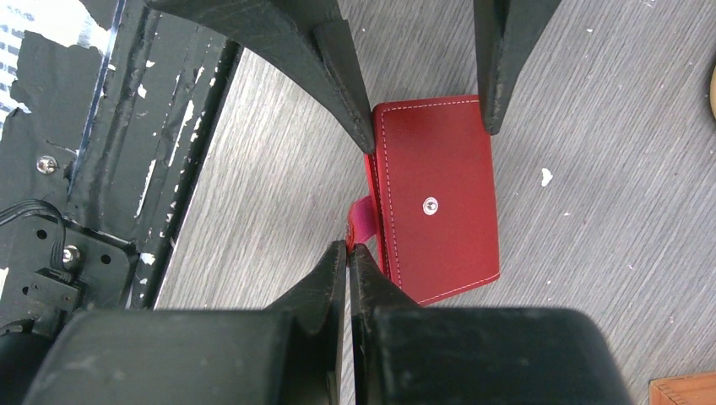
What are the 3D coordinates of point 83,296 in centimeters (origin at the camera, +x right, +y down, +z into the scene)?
(-17.0, 5.6, 22.8)

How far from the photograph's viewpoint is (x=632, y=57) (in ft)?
0.662

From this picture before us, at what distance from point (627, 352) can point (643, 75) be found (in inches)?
6.88

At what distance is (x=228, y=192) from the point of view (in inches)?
8.70

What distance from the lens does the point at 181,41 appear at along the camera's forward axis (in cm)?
20.3

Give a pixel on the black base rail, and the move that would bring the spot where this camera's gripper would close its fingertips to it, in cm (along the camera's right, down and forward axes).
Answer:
(127,126), offset (-13.0, -6.5, 6.4)

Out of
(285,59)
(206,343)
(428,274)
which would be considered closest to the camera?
(206,343)

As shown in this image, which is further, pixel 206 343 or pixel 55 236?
pixel 55 236

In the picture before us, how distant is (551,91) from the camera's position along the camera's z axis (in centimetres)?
20.6

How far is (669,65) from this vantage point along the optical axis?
0.202m

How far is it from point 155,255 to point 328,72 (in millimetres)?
176

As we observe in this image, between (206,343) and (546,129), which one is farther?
(546,129)

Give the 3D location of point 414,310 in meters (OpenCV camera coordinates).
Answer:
(0.006, 0.010, 0.034)

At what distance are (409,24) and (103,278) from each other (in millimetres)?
238

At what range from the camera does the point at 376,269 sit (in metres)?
0.111

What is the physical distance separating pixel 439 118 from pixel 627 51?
0.393ft

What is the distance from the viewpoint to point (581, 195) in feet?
0.715

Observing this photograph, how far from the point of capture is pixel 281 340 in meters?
0.038
